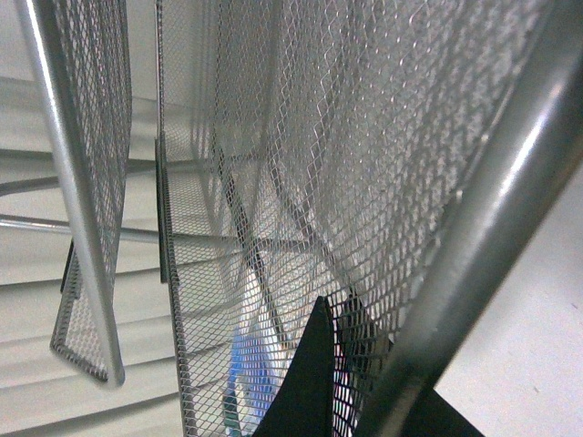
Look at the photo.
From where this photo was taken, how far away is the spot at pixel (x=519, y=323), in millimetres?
approx. 151 mm
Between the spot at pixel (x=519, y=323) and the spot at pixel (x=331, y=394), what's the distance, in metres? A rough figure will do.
approx. 0.12 m
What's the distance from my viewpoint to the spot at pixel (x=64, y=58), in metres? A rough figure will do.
approx. 0.09 m
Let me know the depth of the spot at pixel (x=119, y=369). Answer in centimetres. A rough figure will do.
approx. 17 cm
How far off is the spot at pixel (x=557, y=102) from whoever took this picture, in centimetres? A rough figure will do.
approx. 12 cm
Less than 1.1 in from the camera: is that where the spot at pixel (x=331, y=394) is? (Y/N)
N
